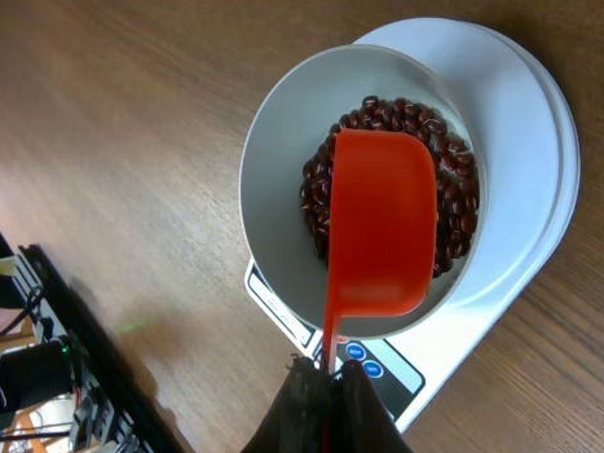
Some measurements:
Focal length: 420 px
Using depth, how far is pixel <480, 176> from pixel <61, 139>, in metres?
around 0.538 metres

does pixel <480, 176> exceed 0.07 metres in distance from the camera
yes

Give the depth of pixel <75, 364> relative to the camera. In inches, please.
around 19.4 inches

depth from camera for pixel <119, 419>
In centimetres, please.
around 45.9 centimetres

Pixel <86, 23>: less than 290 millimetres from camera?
no

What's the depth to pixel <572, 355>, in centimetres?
around 19.5 centimetres

